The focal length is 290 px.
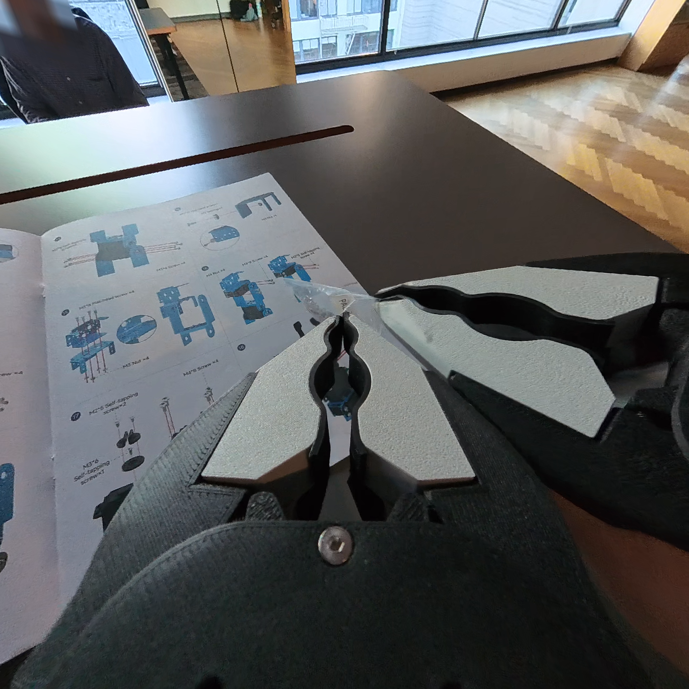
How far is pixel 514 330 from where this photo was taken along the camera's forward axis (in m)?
0.119

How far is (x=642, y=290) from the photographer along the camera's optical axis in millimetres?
92

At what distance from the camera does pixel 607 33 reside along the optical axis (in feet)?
12.067

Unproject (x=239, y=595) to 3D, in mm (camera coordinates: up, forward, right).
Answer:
(-39, 45, -16)

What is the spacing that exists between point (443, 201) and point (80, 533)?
35.2 centimetres

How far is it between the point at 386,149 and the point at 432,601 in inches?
15.70

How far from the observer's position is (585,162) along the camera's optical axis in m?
2.634

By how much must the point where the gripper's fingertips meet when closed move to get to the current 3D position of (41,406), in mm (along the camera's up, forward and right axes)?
(-50, 13, -173)

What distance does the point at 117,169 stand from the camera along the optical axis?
306mm

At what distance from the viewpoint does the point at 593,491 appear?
0.069 m

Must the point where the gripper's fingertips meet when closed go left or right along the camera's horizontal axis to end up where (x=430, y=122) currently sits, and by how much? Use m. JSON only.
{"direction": "right", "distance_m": 0.113}

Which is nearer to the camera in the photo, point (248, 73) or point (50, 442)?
point (50, 442)

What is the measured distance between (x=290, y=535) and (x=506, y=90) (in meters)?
5.036

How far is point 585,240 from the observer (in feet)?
0.840

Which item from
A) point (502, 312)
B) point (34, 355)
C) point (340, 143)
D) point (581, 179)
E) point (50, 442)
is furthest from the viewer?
point (581, 179)

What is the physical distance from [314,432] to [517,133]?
3.969m

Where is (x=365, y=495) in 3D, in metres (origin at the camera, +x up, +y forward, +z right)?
(-0.077, 0.148, 0.011)

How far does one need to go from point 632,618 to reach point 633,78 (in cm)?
632.3

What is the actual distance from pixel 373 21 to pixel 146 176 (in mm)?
3933

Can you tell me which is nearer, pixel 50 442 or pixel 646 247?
pixel 50 442

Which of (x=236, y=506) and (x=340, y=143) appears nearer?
(x=236, y=506)

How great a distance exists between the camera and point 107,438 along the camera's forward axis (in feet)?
0.519

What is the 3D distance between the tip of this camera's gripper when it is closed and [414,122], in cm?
36.5

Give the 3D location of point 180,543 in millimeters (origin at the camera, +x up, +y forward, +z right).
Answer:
(-37, 54, -31)

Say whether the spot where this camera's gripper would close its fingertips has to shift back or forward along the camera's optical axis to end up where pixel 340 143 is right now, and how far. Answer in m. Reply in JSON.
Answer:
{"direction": "forward", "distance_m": 0.191}

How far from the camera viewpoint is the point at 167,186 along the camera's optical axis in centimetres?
29.1

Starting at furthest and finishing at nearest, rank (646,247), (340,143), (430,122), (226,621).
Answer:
(430,122)
(340,143)
(646,247)
(226,621)
